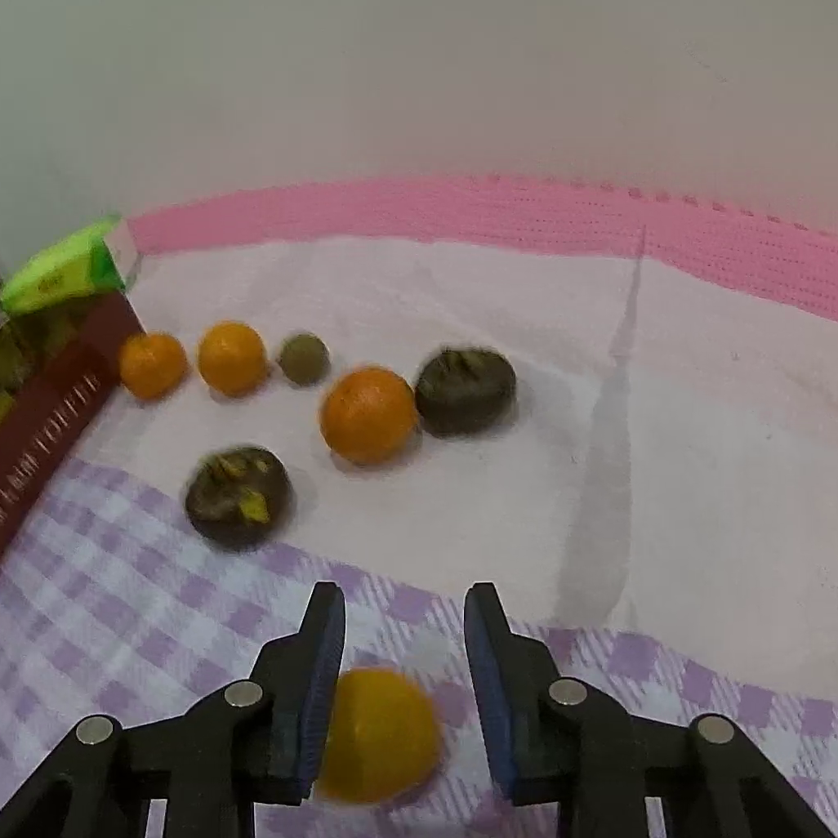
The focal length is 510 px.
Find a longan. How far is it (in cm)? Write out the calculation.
Pixel: (301, 358)
Edges: (291, 335), (315, 383)
Size in the image = √((315 − 291)² + (383 − 335)²) = 54 px
True size ≈ 2.7 cm
Depth = focal length × true size ÷ size in the image = 510 × 2.7 ÷ 54 = 25.5 cm
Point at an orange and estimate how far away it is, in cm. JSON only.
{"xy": [377, 736], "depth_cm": 9.8}
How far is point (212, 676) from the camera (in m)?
0.15
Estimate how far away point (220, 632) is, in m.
0.16
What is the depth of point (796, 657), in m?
0.12
